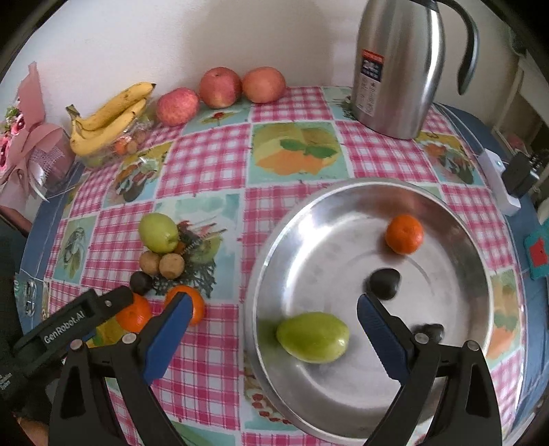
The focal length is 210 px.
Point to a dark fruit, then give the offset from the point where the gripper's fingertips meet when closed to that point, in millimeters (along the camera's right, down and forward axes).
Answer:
(383, 283), offset (88, 2, 22)

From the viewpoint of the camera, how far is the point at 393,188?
175 mm

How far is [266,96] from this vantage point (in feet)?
0.936

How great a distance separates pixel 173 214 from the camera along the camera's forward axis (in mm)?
227

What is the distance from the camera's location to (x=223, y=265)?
194 mm

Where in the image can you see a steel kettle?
[398,69]

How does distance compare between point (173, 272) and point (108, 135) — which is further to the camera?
point (108, 135)

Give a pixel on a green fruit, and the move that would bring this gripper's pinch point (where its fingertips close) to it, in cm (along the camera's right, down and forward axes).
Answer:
(312,337), offset (2.5, 3.2, 0.0)

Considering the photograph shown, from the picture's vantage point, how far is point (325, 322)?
5.28 inches

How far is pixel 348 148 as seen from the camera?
0.237 m

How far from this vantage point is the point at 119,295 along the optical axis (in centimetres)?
13.2

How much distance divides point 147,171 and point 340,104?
32.8 centimetres

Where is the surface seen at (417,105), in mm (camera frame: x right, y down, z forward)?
(193, -175, 192)

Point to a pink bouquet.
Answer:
(31, 143)

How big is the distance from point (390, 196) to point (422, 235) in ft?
0.163

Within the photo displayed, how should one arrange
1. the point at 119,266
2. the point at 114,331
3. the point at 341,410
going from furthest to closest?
the point at 119,266 → the point at 114,331 → the point at 341,410

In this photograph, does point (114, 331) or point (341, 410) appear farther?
point (114, 331)

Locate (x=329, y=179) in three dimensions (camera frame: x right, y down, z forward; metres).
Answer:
(0.061, -0.062, 0.221)

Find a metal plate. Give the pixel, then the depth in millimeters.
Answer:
[342, 405], 124 millimeters

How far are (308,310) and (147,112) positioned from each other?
1.360 feet

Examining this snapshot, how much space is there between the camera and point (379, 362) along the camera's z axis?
14.0 cm

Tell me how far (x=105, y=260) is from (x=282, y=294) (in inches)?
9.30
